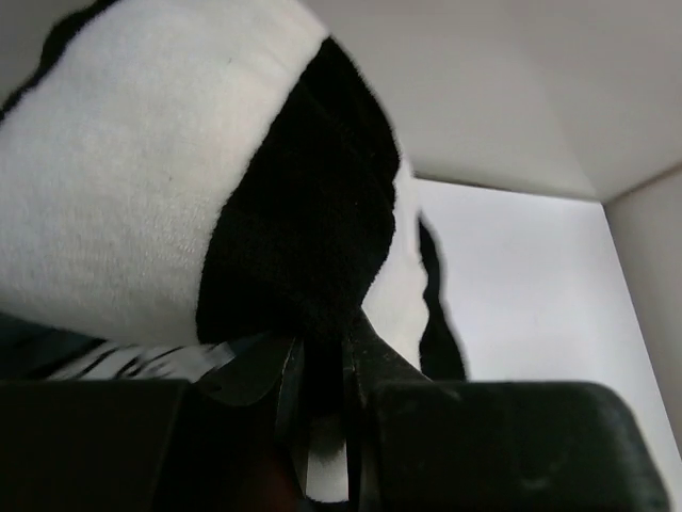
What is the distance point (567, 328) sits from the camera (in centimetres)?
65.0

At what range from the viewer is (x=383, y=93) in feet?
1.384

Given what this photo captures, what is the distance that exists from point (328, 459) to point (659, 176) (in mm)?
879

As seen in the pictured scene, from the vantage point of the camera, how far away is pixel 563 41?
383mm

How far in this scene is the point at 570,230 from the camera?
0.730 meters

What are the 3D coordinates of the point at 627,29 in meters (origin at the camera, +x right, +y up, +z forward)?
(0.259, 0.213, 0.378)

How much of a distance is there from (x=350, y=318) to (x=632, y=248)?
85.8cm

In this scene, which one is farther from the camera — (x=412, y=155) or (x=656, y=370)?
(x=656, y=370)

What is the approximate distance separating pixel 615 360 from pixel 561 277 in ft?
0.545

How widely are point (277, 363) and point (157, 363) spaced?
0.878ft

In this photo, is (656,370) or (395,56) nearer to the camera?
(395,56)

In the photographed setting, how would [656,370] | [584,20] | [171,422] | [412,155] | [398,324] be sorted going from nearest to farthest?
[171,422] → [398,324] → [584,20] → [412,155] → [656,370]

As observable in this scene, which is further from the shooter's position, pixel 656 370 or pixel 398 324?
pixel 656 370

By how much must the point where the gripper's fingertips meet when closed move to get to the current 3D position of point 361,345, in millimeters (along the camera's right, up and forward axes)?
(10, -3, -51)

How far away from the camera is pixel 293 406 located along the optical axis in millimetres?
71

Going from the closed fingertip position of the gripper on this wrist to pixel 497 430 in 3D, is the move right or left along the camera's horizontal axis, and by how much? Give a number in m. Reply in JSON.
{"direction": "right", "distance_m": 0.017}

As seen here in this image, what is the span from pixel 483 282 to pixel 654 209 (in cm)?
41.6

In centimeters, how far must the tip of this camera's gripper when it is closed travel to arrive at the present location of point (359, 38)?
28.4

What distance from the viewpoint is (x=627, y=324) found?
28.59 inches

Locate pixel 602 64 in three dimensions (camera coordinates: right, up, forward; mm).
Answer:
(267, 203, 425)

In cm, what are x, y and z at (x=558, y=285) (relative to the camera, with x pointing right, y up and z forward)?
(34.8, -3.8, 67.1)

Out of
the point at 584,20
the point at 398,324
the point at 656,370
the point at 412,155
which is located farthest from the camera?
the point at 656,370

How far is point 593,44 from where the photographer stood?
15.42 inches

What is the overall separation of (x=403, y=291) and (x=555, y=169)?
59.0 centimetres

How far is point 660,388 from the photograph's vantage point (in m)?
0.727

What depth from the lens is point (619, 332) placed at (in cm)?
71.0

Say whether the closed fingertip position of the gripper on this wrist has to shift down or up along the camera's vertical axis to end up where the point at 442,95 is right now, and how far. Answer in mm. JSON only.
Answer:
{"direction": "up", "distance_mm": 193}
